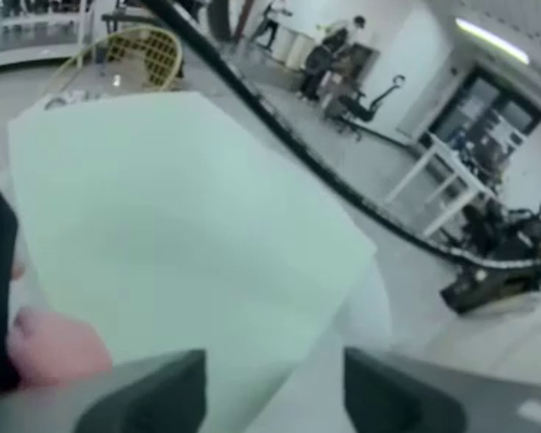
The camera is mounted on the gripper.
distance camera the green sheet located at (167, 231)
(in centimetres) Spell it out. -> fourteen centimetres
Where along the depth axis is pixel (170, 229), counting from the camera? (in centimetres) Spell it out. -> fourteen centimetres
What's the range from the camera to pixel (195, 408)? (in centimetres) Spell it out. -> seven centimetres
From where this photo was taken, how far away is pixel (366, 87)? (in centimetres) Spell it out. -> three hundred ten centimetres
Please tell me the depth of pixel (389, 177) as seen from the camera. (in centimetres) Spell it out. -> two hundred fifty-nine centimetres
